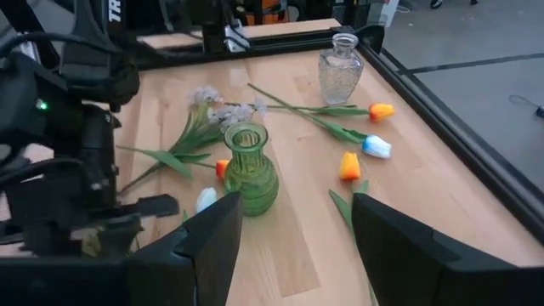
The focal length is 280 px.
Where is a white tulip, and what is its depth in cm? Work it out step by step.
Position in the image: (376, 146)
Opposite edges: (362, 142), (390, 151)
Size in pixels = sqrt((390 - 362)^2 + (151 - 142)^2) = 29 px
Physical size ≈ 4.7 cm
Distance = focal length * physical size / size in pixels = 280 * 4.7 / 29 = 45.4 cm
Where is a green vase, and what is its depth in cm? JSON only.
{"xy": [247, 170], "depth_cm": 32.6}
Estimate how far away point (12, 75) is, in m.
0.223
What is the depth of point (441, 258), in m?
0.058
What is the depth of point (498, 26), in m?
2.815
